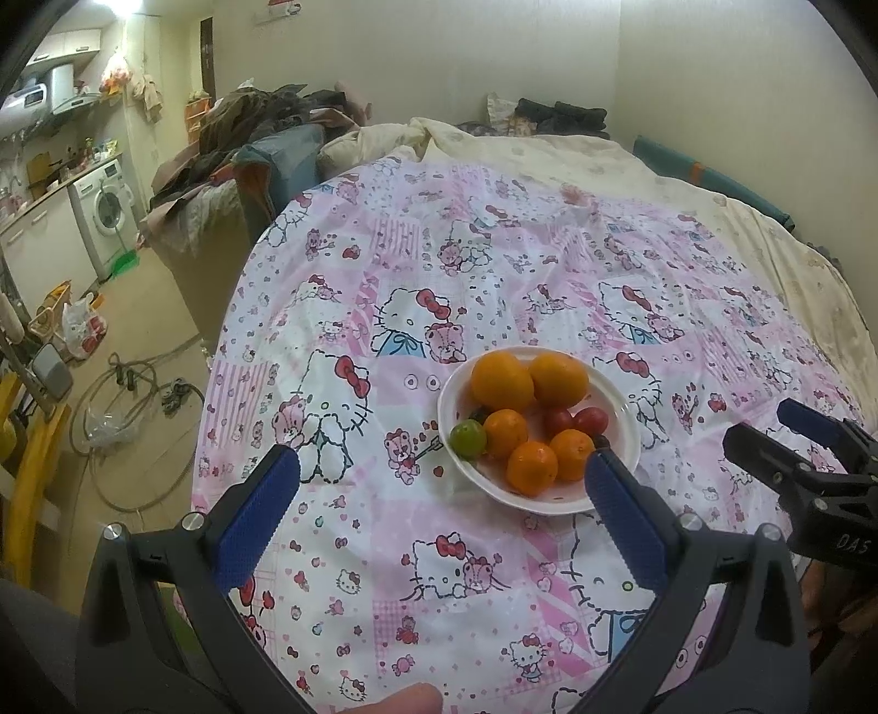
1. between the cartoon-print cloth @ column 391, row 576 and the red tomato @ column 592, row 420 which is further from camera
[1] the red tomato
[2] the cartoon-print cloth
[1]
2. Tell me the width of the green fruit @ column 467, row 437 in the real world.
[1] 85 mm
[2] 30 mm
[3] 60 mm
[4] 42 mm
[2]
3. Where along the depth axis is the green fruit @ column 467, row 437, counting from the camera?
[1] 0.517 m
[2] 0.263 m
[2]
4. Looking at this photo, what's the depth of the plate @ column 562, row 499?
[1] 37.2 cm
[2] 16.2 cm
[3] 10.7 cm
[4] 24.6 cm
[4]
